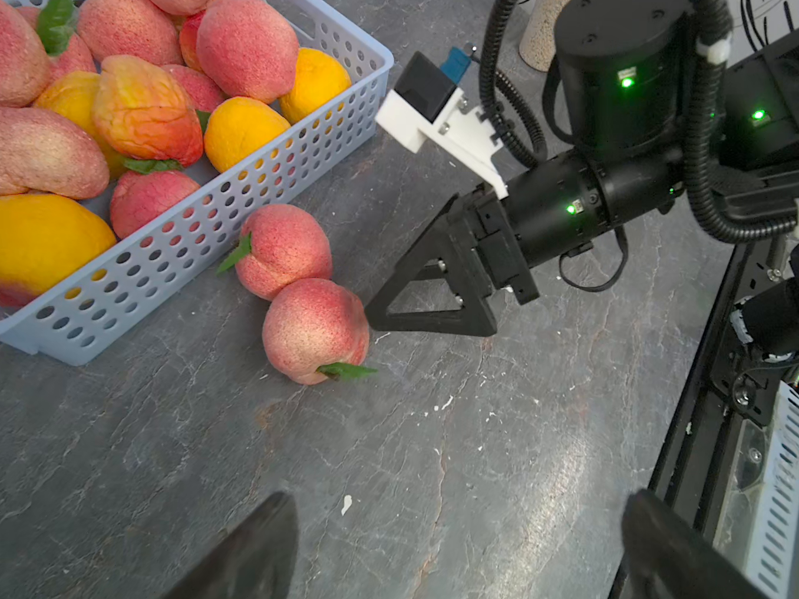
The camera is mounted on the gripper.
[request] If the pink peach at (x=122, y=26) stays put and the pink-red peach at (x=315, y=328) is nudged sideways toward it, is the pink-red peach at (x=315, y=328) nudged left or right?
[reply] left
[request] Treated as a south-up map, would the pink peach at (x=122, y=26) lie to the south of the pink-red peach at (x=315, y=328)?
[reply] yes
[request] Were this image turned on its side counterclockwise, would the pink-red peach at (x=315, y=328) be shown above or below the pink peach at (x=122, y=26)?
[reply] above
